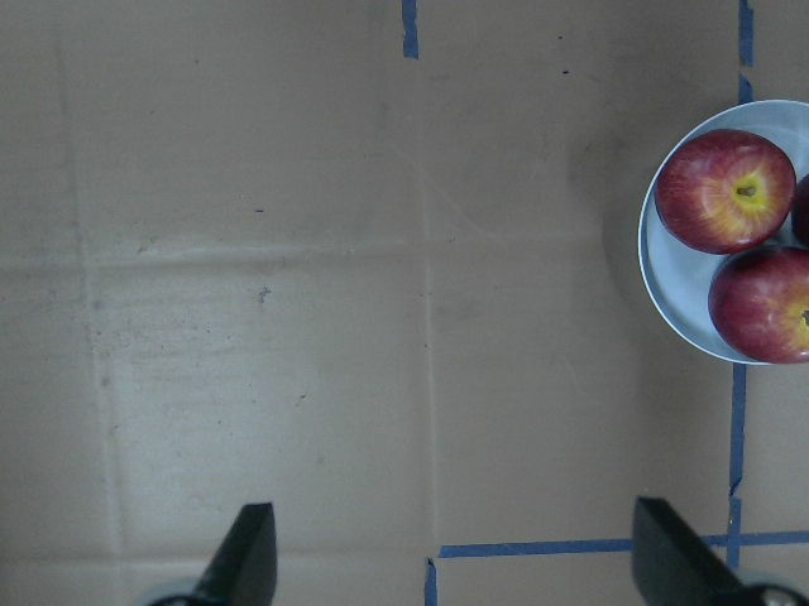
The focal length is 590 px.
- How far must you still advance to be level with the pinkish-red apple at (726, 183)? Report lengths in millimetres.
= 206
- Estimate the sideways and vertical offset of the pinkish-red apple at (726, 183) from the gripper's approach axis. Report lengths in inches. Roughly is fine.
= 7 to the right and 4 up
